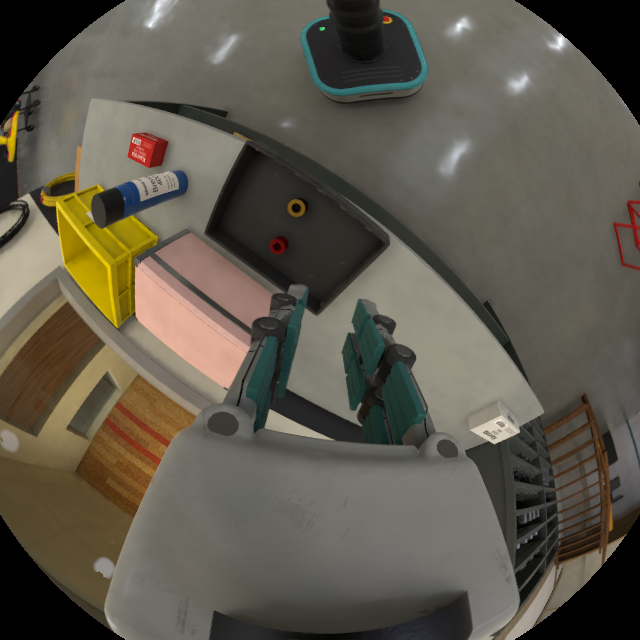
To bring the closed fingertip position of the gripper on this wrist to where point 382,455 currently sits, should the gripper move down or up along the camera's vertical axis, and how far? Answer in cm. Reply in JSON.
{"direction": "down", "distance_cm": 2.5}

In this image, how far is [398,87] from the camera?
483 mm

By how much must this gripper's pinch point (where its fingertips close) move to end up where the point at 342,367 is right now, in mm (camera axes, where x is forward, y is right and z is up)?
(432, 55, -114)

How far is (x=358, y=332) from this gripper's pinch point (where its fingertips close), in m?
0.022

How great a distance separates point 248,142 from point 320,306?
319mm

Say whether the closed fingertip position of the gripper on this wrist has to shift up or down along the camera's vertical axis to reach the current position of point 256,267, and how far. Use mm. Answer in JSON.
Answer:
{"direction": "up", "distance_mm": 107}

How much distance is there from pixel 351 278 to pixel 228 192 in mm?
265

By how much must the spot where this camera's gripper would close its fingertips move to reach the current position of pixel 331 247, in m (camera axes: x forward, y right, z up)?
(0.232, 0.016, 0.137)

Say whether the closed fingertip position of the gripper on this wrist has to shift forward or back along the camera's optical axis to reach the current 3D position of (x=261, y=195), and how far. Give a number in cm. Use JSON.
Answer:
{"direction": "forward", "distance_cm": 19.6}

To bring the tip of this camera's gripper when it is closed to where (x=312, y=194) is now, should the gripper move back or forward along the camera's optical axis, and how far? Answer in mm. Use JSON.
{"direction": "forward", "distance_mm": 180}

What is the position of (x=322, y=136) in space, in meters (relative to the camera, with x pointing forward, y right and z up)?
(0.824, 0.012, 0.872)

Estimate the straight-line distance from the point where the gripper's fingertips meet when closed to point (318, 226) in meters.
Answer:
0.272

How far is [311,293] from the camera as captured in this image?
1.479 feet

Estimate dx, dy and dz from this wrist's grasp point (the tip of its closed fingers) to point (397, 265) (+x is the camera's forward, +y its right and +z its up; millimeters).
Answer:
(231, 134, 108)

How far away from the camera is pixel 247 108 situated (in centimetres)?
76.1

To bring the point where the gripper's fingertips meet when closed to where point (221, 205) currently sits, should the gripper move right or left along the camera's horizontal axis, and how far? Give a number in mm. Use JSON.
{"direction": "left", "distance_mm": 182}

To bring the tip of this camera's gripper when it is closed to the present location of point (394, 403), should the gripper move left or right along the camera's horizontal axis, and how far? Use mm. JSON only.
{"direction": "right", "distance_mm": 26}

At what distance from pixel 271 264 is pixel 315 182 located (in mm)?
194

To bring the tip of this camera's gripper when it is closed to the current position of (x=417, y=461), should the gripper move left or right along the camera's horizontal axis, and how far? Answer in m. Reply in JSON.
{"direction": "right", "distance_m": 0.021}

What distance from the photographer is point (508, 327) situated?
46.24 inches
